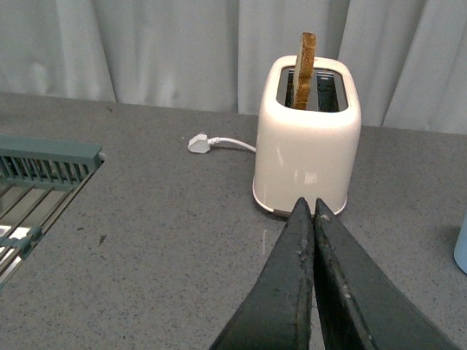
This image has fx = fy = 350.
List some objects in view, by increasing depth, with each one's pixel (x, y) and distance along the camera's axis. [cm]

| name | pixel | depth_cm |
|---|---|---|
| bread slice | [303, 72] | 39.7 |
| white toaster | [309, 153] | 41.5 |

